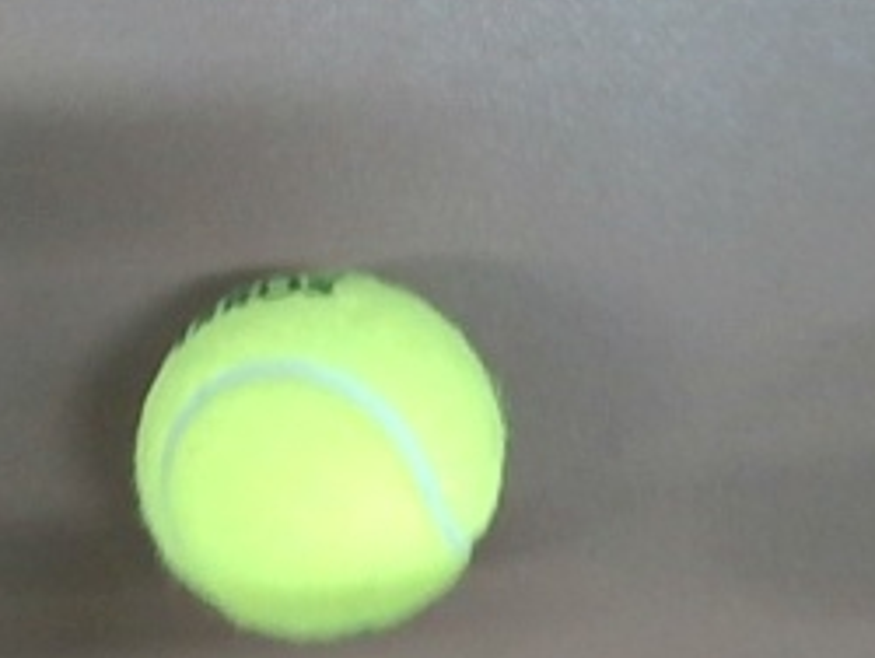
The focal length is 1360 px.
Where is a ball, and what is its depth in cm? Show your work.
Position in the image: (323, 435)
Opposite edges: (134, 456), (502, 456)
Apparent span = 502 - 134 = 368 px
Actual span ≈ 6.5 cm
Depth = focal length · actual span / apparent span = 1360 · 6.5 / 368 = 24.0 cm
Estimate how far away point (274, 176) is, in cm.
27.3
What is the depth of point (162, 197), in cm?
27.4
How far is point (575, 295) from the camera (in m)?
0.28
